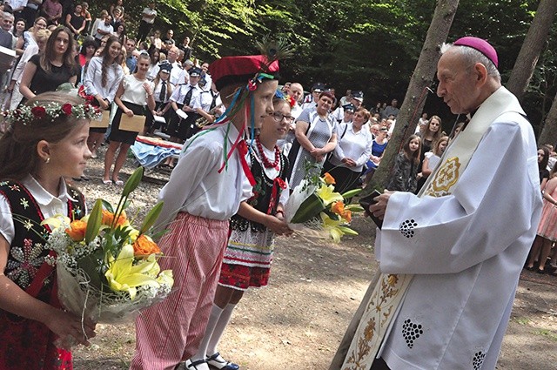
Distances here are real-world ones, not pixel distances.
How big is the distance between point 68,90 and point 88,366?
2.23 m

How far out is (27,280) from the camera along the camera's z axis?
2.65 meters

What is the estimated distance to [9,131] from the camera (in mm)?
2781

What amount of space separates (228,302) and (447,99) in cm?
226

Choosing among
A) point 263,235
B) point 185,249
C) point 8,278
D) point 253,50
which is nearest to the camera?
point 8,278

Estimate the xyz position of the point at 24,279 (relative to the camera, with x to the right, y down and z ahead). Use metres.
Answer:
(-1.01, 0.38, 2.64)

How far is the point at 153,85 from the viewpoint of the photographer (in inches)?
580

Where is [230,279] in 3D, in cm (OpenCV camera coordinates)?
(-34, 66, 466)

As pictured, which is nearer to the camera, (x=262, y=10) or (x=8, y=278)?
(x=8, y=278)

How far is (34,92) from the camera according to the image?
854 centimetres

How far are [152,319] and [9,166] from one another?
139cm

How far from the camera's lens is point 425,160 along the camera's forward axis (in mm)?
10781

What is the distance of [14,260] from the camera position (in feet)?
8.57

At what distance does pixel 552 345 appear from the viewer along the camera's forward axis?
7.64m

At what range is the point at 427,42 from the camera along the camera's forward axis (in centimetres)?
1184

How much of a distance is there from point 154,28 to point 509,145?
26870mm

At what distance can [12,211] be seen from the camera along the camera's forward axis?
260 cm

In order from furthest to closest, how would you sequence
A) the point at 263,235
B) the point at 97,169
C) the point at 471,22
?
the point at 471,22 > the point at 97,169 > the point at 263,235

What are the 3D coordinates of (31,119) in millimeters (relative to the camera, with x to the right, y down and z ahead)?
(-1021, -270, 2738)

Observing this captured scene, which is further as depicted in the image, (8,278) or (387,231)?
(387,231)

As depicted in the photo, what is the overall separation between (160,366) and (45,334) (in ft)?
3.54

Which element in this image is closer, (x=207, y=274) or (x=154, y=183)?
(x=207, y=274)

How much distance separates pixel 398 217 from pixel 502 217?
50 cm
